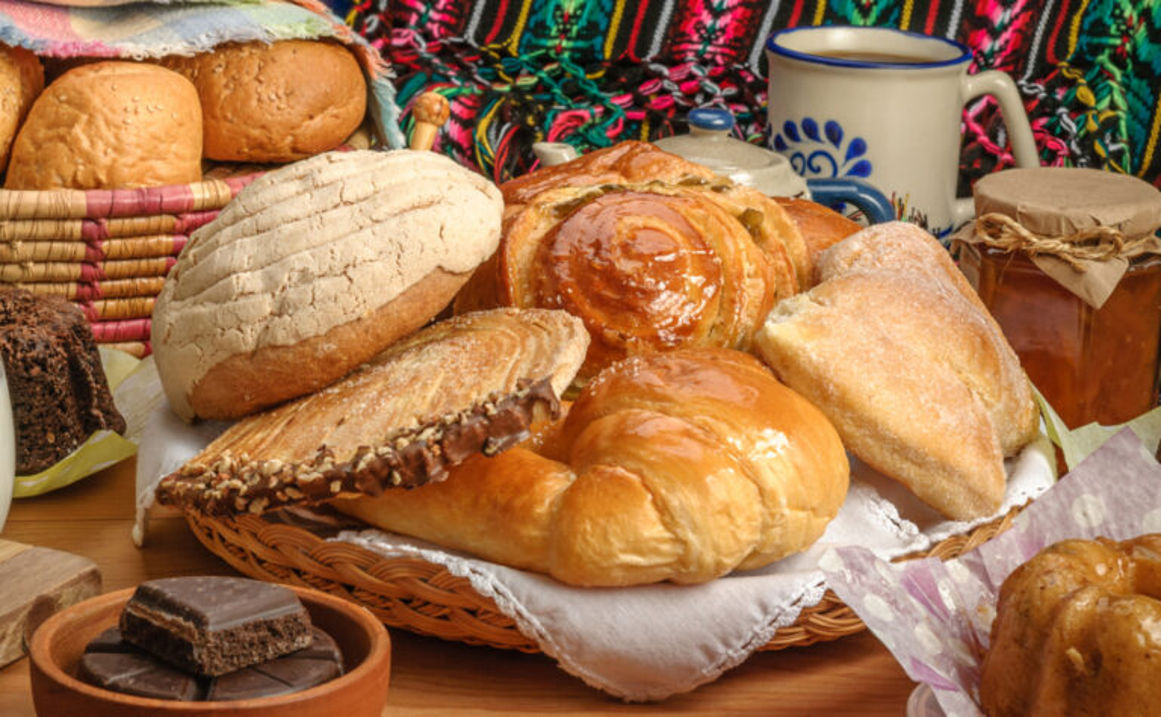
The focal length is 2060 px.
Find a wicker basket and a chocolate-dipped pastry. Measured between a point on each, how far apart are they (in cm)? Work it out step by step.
Wicker basket: at (452, 596), depth ≈ 65.2 cm
Chocolate-dipped pastry: at (393, 418), depth ≈ 66.6 cm
Difference in the image plane ≈ 6.0 cm
Depth difference = 66.6 − 65.2 = 1.4 cm
Total distance = √(difference in the image plane² + depth difference²) = √(6.0² + 1.4²) = 6.2 cm
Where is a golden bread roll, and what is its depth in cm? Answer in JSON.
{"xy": [646, 481], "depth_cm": 64.6}
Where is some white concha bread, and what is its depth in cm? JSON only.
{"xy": [316, 277], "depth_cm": 70.7}
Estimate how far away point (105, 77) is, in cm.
94.0
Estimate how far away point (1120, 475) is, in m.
0.664
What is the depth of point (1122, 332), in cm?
81.7
